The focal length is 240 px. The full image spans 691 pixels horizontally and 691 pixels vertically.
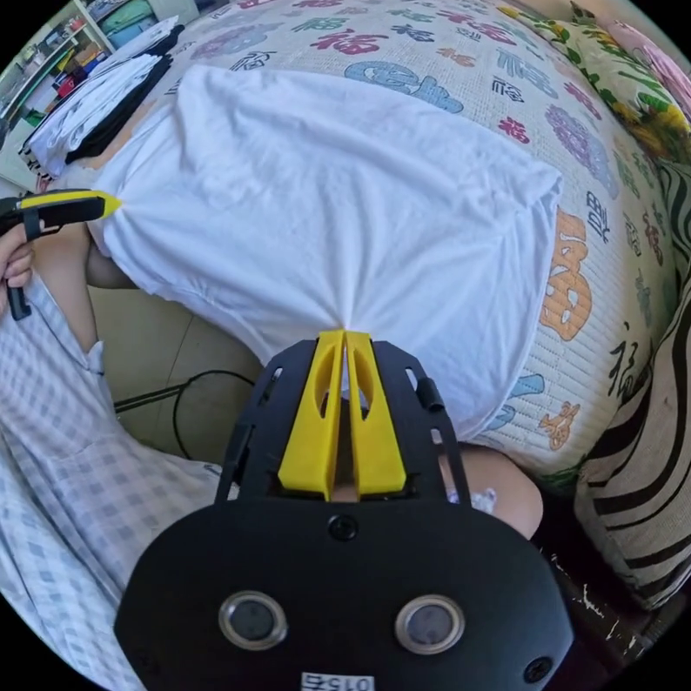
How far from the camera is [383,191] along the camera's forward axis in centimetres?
23.4

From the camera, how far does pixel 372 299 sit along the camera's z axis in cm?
23.6

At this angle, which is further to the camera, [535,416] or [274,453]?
[535,416]

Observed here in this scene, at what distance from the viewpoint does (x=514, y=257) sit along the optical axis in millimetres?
236

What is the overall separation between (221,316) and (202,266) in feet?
0.206

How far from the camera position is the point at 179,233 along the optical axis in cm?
23.9

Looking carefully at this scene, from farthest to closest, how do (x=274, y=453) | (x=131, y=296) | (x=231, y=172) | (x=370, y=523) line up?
(x=131, y=296) > (x=231, y=172) > (x=274, y=453) > (x=370, y=523)

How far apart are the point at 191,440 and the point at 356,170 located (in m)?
1.144

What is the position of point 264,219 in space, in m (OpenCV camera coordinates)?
(-0.088, -0.136, 0.236)

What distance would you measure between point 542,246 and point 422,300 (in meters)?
0.189

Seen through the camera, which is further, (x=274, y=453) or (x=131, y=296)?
(x=131, y=296)

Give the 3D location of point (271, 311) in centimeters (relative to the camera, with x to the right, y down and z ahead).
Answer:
(-7.8, -3.5, 25.0)

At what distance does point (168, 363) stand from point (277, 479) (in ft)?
3.580

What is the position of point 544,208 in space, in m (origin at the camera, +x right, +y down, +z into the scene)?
(0.271, -0.184, 0.233)

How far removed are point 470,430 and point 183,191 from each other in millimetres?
463

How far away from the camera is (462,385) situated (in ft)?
0.801

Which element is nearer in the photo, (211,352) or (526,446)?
(526,446)

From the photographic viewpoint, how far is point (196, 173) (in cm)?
23.2

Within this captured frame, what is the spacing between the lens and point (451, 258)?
23.7 cm

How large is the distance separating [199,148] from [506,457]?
23.27 inches

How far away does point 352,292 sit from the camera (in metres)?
0.237

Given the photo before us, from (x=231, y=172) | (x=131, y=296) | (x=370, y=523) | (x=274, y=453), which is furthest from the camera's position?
(x=131, y=296)

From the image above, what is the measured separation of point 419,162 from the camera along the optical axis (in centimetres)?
23.4
